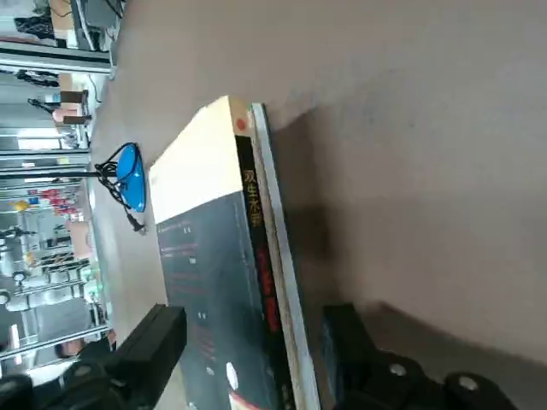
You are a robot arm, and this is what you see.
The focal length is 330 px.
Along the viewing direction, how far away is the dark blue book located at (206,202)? The camera is 196mm from the dark blue book located at (206,202).
